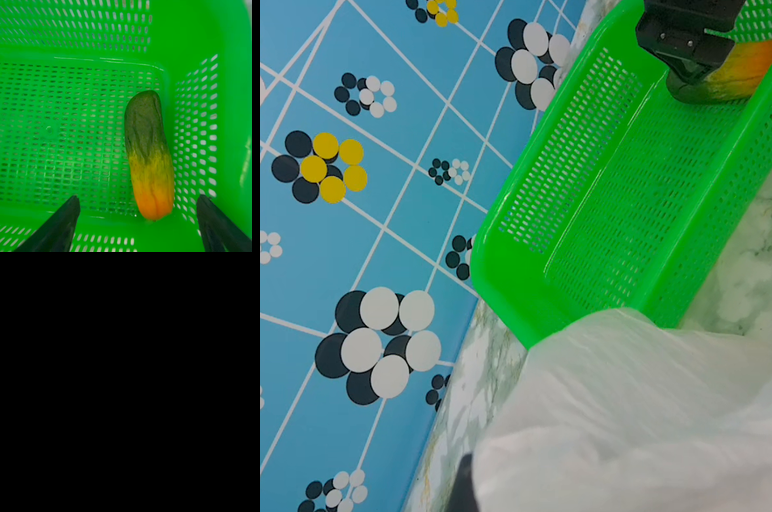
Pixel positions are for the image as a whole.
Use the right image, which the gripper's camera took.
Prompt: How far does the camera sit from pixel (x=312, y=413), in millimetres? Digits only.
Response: 557

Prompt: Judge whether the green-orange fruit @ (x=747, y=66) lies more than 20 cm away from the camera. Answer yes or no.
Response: yes

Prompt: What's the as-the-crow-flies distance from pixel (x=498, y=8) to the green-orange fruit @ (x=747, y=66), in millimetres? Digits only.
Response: 439

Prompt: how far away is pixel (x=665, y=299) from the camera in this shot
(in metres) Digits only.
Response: 0.371

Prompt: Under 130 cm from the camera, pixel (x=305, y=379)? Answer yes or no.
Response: yes

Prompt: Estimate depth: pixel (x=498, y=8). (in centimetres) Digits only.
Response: 70.5

